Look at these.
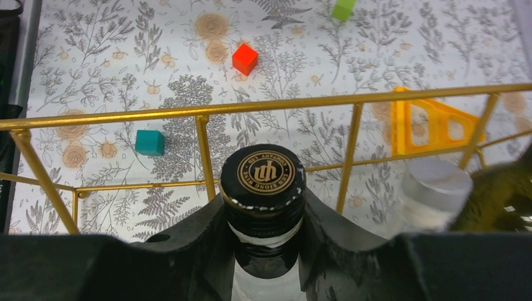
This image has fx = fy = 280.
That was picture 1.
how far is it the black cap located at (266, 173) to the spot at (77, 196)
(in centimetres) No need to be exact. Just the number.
30
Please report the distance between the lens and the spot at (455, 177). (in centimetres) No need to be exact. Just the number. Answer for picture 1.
15
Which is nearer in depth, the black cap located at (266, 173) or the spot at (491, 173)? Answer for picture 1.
black cap located at (266, 173)
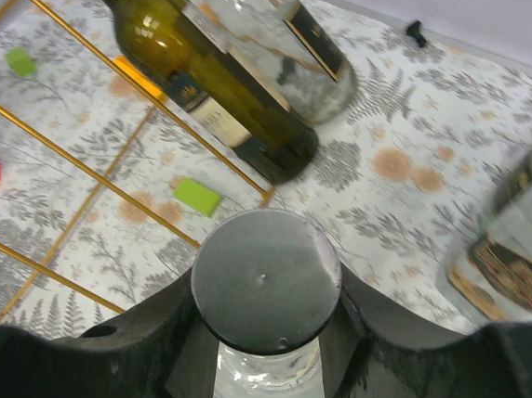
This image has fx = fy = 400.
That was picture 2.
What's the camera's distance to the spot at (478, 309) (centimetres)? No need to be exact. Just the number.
33
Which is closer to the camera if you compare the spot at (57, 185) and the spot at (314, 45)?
spot at (314, 45)
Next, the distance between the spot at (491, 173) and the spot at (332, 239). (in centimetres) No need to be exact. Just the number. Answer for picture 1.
19
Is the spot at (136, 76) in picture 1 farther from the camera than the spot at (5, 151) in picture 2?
No.
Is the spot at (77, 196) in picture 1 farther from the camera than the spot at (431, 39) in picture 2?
No.
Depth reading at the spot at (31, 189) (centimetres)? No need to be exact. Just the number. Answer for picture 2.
49
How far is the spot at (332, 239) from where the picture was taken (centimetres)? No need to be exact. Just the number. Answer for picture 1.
7
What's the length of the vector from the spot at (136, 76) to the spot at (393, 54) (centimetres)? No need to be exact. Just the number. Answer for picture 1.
36
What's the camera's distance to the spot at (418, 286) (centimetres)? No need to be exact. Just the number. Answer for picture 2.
38
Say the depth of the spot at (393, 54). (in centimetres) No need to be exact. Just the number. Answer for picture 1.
40
